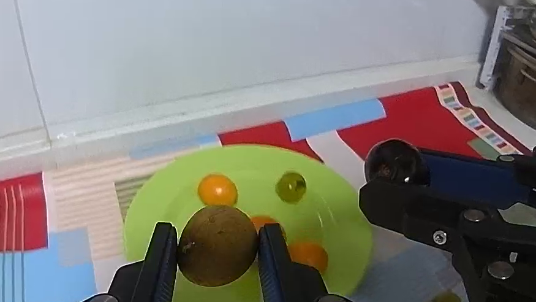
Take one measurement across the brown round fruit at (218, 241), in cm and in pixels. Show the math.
Physical span ≈ 2.6 cm
Edge pixels: (212, 287), (224, 205)
Span in pixels = √((224 - 212)² + (287 - 205)²) = 83 px
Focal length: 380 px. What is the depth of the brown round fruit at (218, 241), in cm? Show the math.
Depth = focal length · physical span / span in pixels = 380 · 2.6 / 83 = 11.9 cm
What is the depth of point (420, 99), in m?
0.508
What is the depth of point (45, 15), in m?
0.316
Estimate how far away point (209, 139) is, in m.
0.427
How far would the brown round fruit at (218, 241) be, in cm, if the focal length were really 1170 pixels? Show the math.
Depth = focal length · physical span / span in pixels = 1170 · 2.6 / 83 = 36.7 cm
